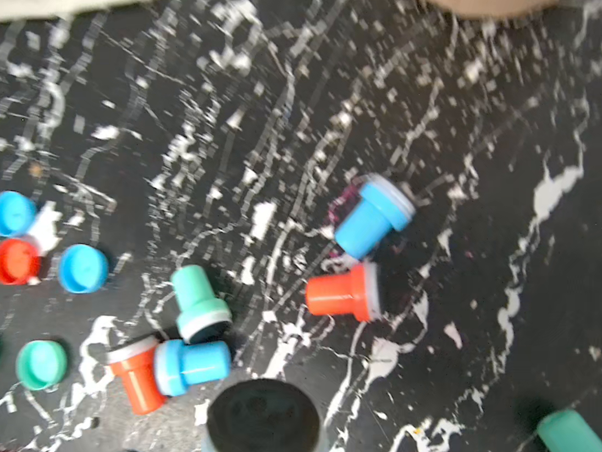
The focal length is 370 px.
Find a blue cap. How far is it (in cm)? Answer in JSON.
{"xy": [11, 210], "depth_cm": 23.1}
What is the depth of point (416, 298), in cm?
18.4
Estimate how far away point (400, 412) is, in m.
0.182
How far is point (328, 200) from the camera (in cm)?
19.7
